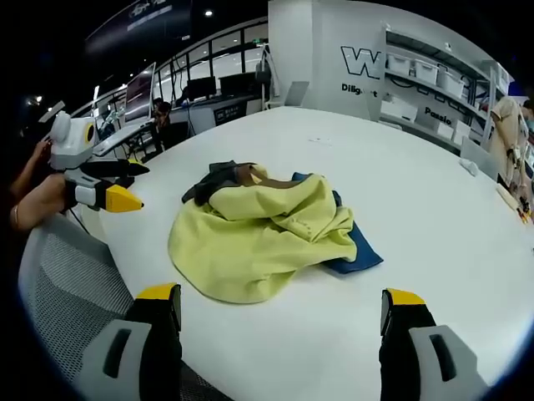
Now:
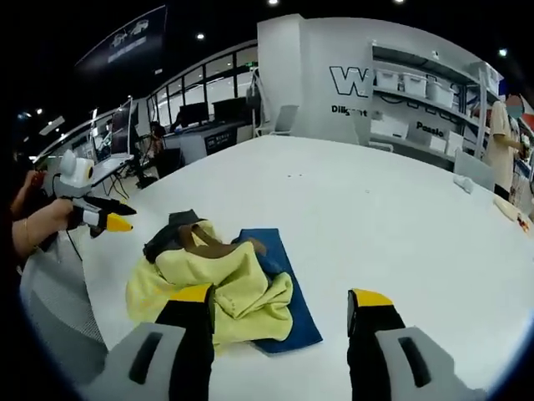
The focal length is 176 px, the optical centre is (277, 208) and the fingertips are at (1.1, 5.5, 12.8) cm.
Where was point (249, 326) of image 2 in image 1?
[324, 248]
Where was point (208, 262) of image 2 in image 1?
[280, 192]
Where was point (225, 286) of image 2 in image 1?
[297, 214]
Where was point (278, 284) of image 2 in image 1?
[341, 212]
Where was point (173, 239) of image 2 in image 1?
[227, 179]
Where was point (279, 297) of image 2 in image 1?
[344, 224]
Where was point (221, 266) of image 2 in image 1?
[295, 193]
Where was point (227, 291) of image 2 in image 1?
[300, 217]
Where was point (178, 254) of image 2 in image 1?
[241, 189]
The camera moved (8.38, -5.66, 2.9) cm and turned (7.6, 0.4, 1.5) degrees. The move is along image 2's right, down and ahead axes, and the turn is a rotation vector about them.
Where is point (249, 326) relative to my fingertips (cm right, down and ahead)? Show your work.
In image 1: (324, 248)
Lens distortion: too large to triangulate
Estimated depth ≈ 15.5 cm
Right of the camera ≈ -2.9 cm
Down from the camera ≈ 12.4 cm
Offset = (right, down, depth) - fingertips = (-2.9, 12.4, 15.5) - (1.1, 5.5, 12.8) = (-4.0, 6.9, 2.7) cm
Would closing now pinch that exact spot? no
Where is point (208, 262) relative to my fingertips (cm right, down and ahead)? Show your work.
In image 1: (280, 192)
Lens distortion: too large to triangulate
Estimated depth ≈ 19.4 cm
Right of the camera ≈ -8.3 cm
Down from the camera ≈ 6.5 cm
Offset = (right, down, depth) - fingertips = (-8.3, 6.5, 19.4) - (1.1, 5.5, 12.8) = (-9.4, 1.0, 6.6) cm
Would closing now pinch that exact spot? no
